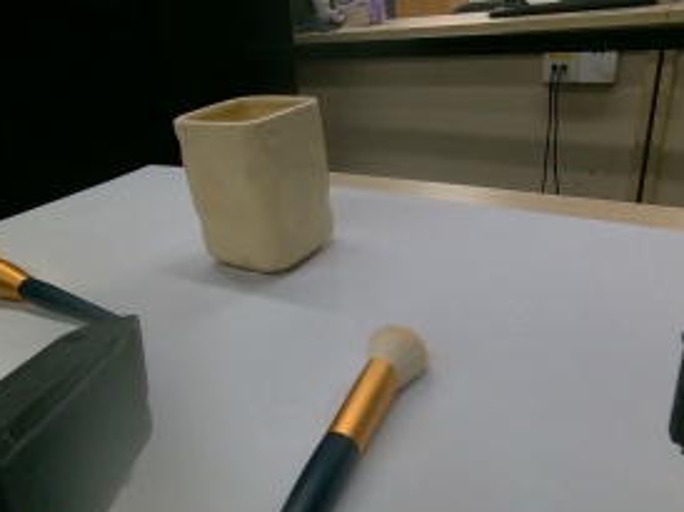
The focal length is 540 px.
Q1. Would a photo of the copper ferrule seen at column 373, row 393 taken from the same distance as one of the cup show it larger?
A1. no

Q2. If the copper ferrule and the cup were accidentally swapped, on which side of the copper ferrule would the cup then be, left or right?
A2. right

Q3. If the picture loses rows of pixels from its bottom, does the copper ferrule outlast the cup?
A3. no

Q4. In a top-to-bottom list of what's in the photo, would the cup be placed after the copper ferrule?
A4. no

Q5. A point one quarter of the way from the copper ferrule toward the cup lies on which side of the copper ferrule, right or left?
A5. left

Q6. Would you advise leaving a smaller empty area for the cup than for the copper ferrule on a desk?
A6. no

